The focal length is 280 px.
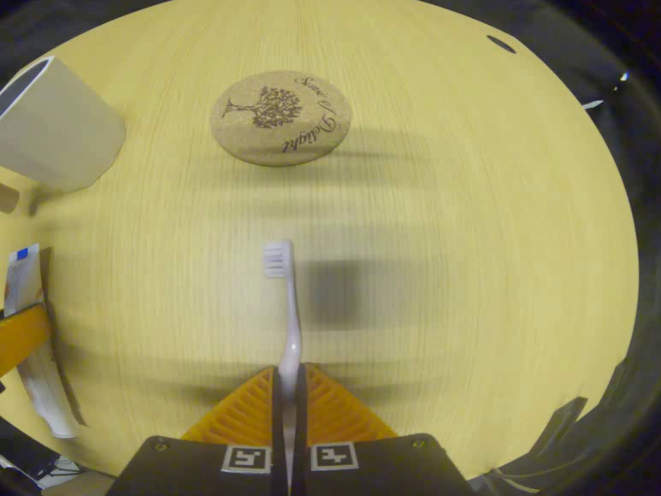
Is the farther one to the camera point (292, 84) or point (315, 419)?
point (292, 84)

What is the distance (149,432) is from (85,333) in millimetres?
95

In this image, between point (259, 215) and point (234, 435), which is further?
point (259, 215)

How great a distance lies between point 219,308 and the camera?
5.61 inches

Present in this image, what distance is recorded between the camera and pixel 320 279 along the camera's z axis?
15.2 cm

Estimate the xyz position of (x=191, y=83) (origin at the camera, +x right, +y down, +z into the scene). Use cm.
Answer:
(-10.6, -15.9, 16.7)

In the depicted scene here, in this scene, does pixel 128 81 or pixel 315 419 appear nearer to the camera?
pixel 315 419

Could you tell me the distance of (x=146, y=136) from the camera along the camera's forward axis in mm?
155

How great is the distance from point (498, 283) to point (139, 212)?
0.248m

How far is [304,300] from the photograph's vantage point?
0.149 meters

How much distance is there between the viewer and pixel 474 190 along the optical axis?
6.89 inches

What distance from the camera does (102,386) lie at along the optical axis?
0.391 feet

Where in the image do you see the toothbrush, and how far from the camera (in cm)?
[292,348], 14.0 cm

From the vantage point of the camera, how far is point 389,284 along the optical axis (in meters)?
0.156

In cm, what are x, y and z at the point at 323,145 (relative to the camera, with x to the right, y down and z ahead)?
(-0.2, -7.4, 16.3)

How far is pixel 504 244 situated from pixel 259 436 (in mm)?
196

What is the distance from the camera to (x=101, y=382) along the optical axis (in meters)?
0.120

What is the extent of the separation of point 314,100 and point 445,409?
0.259 metres
